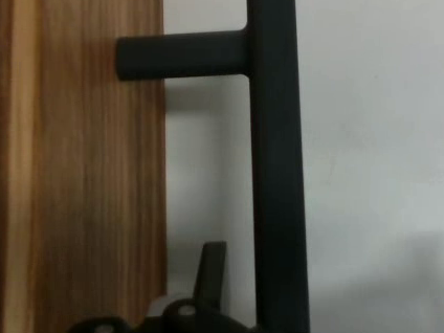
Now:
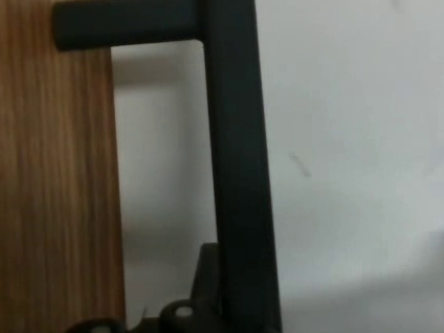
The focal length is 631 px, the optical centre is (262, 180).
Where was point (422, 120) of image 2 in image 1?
out of view
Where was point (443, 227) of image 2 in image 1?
out of view
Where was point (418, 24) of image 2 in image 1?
out of view
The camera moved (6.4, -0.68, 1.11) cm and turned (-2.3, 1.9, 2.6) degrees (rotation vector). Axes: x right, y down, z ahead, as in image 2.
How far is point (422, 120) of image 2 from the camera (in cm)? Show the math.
Same point in image 1: out of view, so can't triangulate
Estimated depth ≈ 22.7 cm
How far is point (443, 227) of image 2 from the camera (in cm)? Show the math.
Same point in image 1: out of view, so can't triangulate
Estimated depth ≈ 22.2 cm
